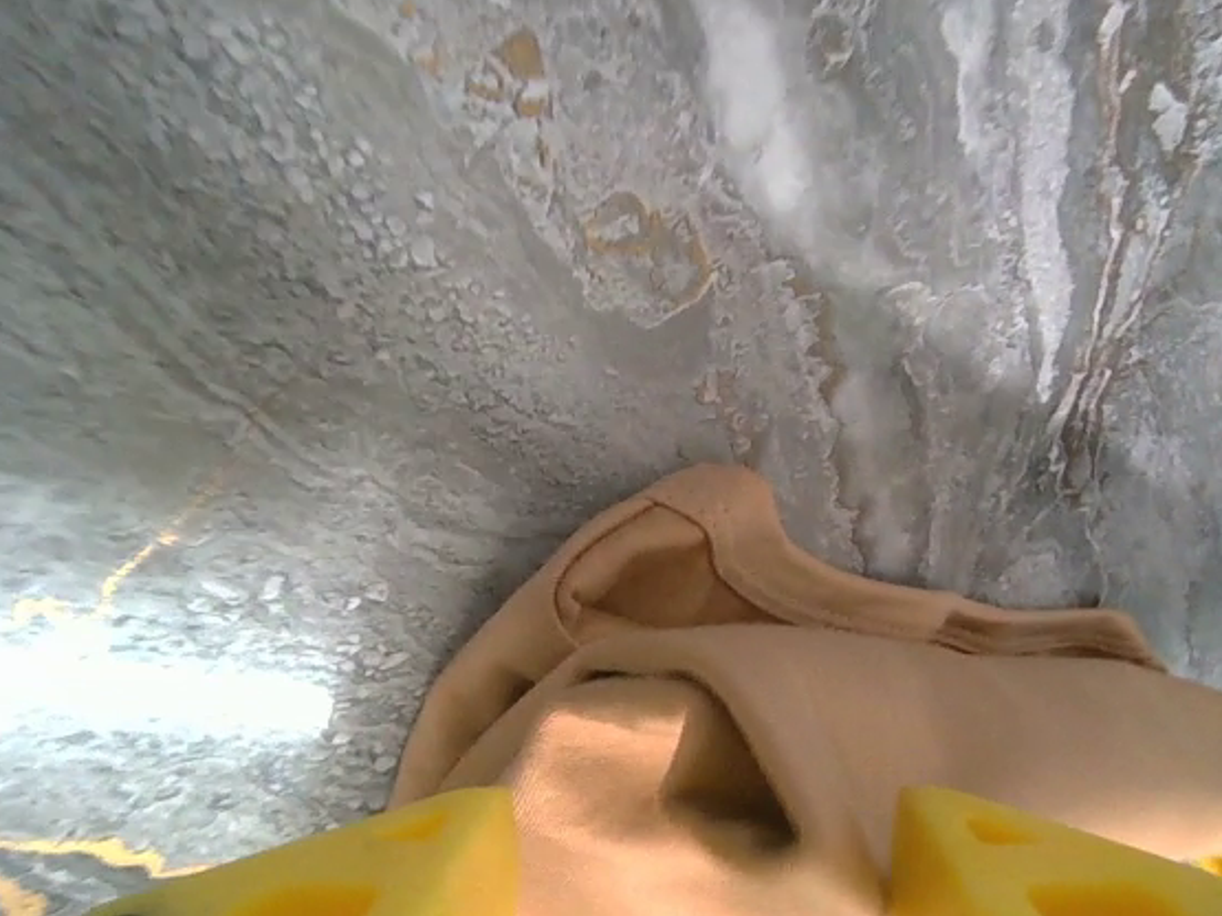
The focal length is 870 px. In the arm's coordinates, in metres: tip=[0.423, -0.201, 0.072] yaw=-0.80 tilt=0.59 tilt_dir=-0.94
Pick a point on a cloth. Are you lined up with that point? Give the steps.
Cloth: pixel (707, 707)
Spot straight below the gripper: (635, 753)
Error right in the picture ≈ 0.011 m
Error up in the picture ≈ 0.002 m
Picture right, in the arm's axes = (cos(yaw), sin(yaw)) = (cos(-0.80), sin(-0.80)) = (0.697, -0.717)
Picture up, in the arm's axes = (-sin(yaw), cos(yaw)) = (0.717, 0.697)
Move = error right × picture right + error up × picture up = 0.011 × (0.697, -0.717) + 0.002 × (0.717, 0.697) = (0.009, -0.006) m
Goal = tip + move = (0.423, -0.201) + (0.009, -0.006) = (0.432, -0.207) m
Distance to move = √(0.009² + (-0.006)²) = 0.011 m
Lined up (within 0.02 m)? 0.011 < 0.02, so yes
